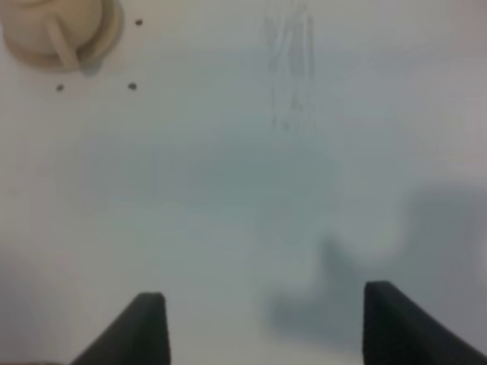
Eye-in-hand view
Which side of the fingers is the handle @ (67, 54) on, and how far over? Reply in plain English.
In the left-right direction, the handle @ (67, 54) is displaced from the claw by 0.139 meters to the left.
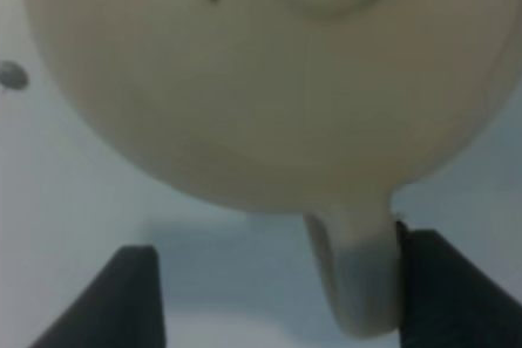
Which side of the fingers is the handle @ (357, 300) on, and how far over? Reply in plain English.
In the left-right direction, the handle @ (357, 300) is displaced from the claw by 0.017 meters to the right.
